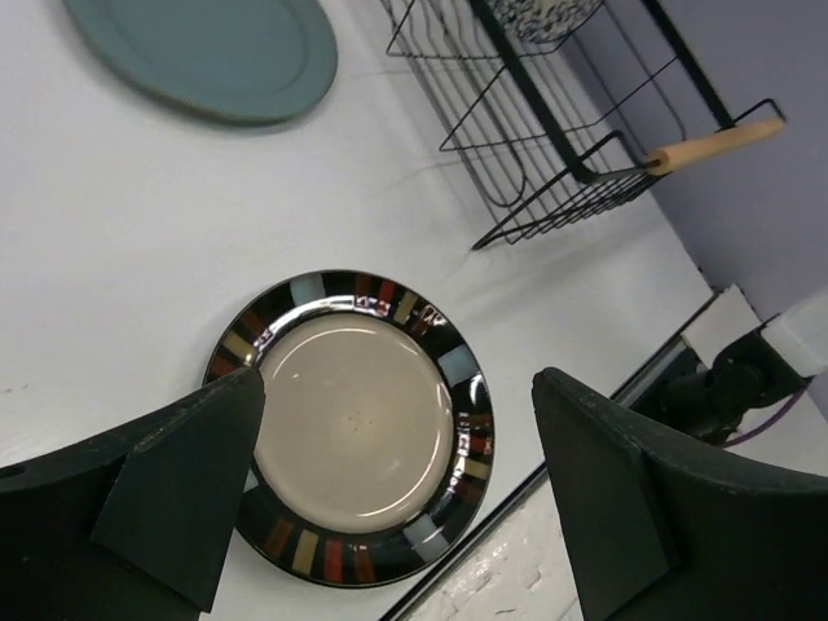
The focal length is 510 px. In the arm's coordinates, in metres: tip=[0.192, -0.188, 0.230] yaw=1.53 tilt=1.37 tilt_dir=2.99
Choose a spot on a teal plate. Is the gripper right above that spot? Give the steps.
Teal plate: at (230, 61)
Where the gripper would land: (245, 475)
Gap right in the picture ≈ -0.064 m
Gap up in the picture ≈ 0.335 m
Picture right, in the arm's axes = (cos(yaw), sin(yaw)) = (cos(1.53), sin(1.53)) = (0.041, 0.999)
Picture up, in the arm's axes = (-sin(yaw), cos(yaw)) = (-0.999, 0.041)
Move = gap right · picture right + gap up · picture up = -0.064 · (0.041, 0.999) + 0.335 · (-0.999, 0.041) = (-0.337, -0.050) m
Target = tip + move = (0.192, -0.188) + (-0.337, -0.050) = (-0.145, -0.238) m
Distance to move = √((-0.337)² + (-0.050)²) = 0.341 m
Lined up (within 0.02 m)? 0.341 ≥ 0.02, so no
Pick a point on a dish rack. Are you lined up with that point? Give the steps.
Dish rack: at (550, 130)
Where the gripper would land: (245, 475)
Gap right in the picture ≈ 0.158 m
Gap up in the picture ≈ 0.239 m
Picture right, in the arm's axes = (cos(yaw), sin(yaw)) = (cos(1.53), sin(1.53)) = (0.041, 0.999)
Picture up, in the arm's axes = (-sin(yaw), cos(yaw)) = (-0.999, 0.041)
Move = gap right · picture right + gap up · picture up = 0.158 · (0.041, 0.999) + 0.239 · (-0.999, 0.041) = (-0.232, 0.168) m
Target = tip + move = (0.192, -0.188) + (-0.232, 0.168) = (-0.040, -0.020) m
Distance to move = √((-0.232)² + 0.168²) = 0.286 m
Lined up (within 0.02 m)? 0.286 ≥ 0.02, so no
